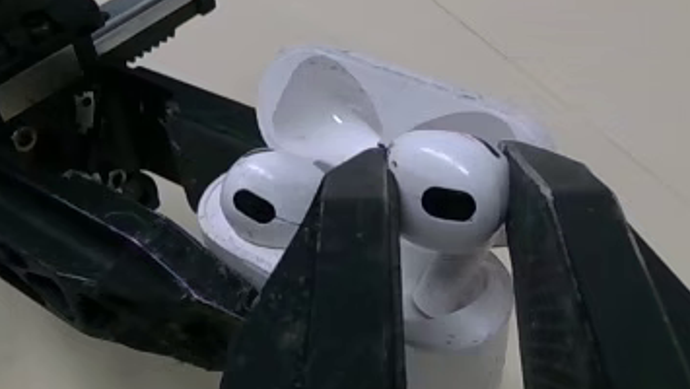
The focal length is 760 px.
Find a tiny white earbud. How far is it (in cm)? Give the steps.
Location: (269, 189)
Edges: (243, 239), (286, 153)
Apparent span = sqrt((286 - 243)^2 + (239 - 153)^2) = 96 px
Actual span ≈ 1.5 cm
Distance from the camera = focal length * actual span / apparent span = 760 * 1.5 / 96 = 11.9 cm
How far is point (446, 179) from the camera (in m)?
0.095
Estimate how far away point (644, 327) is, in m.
0.065
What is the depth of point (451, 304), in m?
0.109
